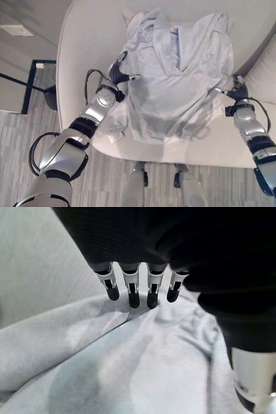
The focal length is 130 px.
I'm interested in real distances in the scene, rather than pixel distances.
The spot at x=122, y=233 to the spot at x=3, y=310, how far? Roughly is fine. Around 9 inches
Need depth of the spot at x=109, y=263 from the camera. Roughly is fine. Around 4 inches
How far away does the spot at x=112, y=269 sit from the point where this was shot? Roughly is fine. Around 5 inches
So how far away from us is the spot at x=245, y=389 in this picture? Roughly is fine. Around 3 inches
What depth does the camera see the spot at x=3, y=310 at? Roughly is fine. Around 8 inches
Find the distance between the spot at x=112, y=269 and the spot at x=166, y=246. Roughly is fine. Around 3 inches
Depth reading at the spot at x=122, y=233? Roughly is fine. Around 2 inches
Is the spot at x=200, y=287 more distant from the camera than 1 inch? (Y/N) Y
